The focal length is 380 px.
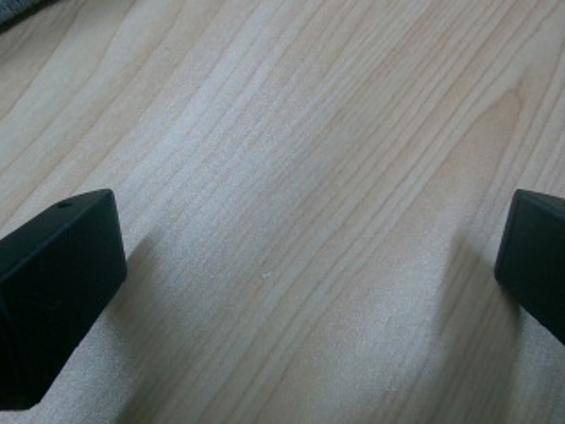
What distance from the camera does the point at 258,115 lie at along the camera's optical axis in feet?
0.37

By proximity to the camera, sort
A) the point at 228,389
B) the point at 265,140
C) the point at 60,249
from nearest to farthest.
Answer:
1. the point at 60,249
2. the point at 228,389
3. the point at 265,140

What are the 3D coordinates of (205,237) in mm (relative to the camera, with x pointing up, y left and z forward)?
(-7, 20, 99)

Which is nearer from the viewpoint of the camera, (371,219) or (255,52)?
(371,219)

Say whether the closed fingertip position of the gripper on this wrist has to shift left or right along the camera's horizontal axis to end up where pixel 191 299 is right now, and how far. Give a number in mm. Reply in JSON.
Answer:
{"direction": "left", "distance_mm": 32}

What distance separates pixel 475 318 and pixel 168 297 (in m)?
0.07

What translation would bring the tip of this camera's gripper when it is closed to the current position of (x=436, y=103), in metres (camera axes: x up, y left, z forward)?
(0.035, -0.036, 0.004)

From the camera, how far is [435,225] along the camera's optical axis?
3.93 inches

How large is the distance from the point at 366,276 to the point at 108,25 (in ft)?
0.38

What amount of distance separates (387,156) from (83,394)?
96mm

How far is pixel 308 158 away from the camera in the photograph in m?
0.11

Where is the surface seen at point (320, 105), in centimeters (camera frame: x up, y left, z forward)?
(3.2, -1.1, 11.5)

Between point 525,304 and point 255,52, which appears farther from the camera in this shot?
point 255,52

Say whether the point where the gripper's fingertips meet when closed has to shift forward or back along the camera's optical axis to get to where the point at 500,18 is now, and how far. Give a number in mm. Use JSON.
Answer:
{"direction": "forward", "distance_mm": 18}

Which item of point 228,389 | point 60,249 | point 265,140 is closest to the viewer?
point 60,249

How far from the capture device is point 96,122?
0.368 ft

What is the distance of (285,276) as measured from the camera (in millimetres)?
95

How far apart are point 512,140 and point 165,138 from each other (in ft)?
0.33

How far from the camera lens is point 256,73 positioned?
0.12 m

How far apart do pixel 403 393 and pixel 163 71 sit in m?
0.11

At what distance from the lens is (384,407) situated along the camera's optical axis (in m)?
0.08

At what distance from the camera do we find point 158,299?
3.64 inches

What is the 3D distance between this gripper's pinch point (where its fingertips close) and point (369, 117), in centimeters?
3.4

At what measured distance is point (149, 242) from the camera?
0.10 m

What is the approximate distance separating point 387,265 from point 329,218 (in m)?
0.02

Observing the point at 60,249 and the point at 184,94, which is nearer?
the point at 60,249

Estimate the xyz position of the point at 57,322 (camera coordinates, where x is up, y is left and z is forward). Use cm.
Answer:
(-1.8, 3.7, 6.2)
